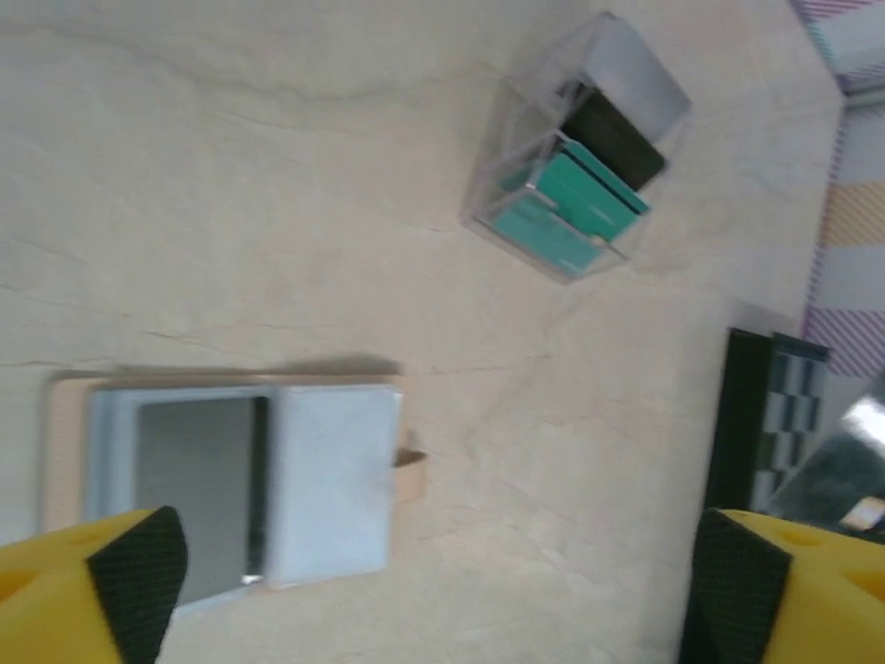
[request] If this photo were printed as a transparency, would the grey card located at [201, 483] appear on the right or left when viewed face-up?
[reply] left
[request] To back away from the grey card located at [201, 483], should the gripper move toward the right or left side of the image?
[reply] right
